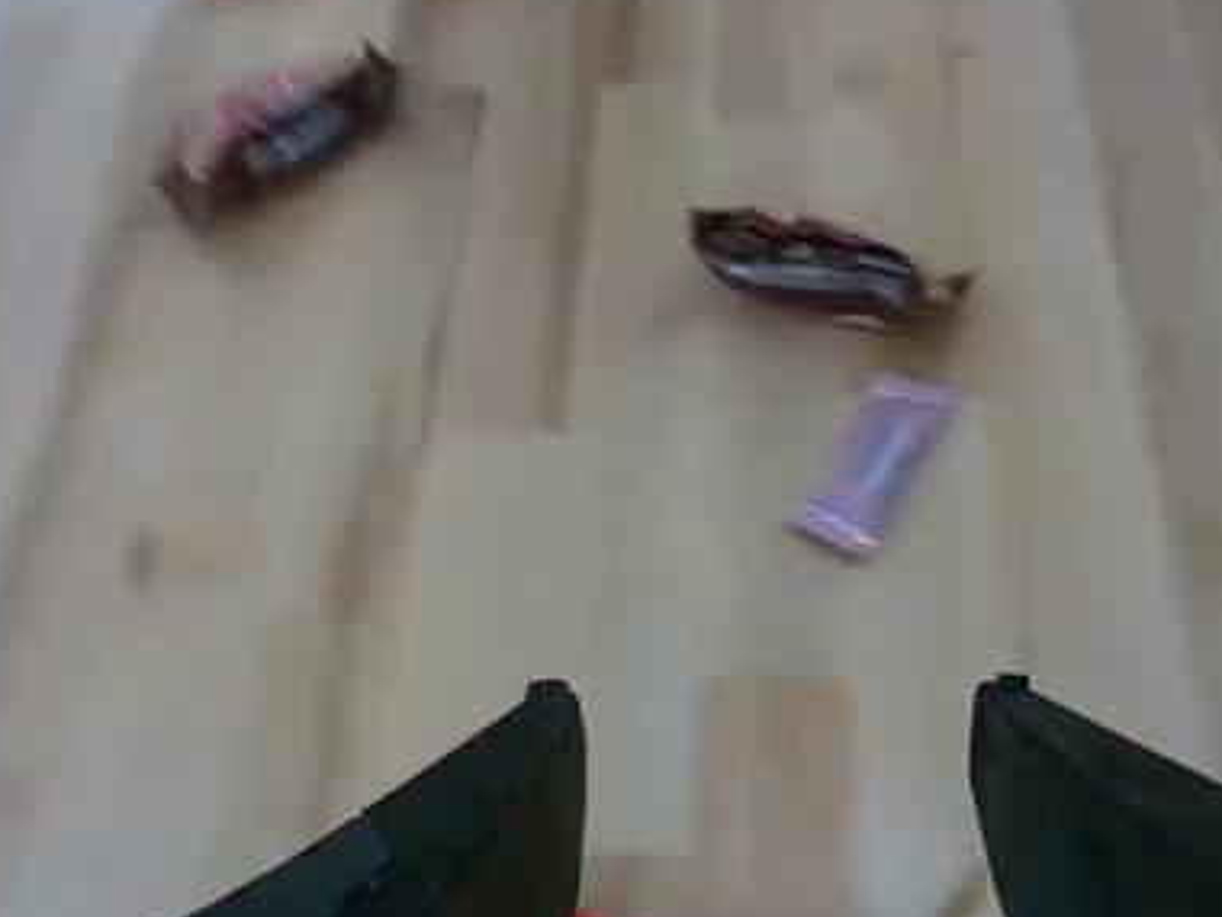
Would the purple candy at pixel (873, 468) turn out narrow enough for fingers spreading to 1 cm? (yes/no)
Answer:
No
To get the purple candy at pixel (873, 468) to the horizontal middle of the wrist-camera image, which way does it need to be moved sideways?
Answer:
Left
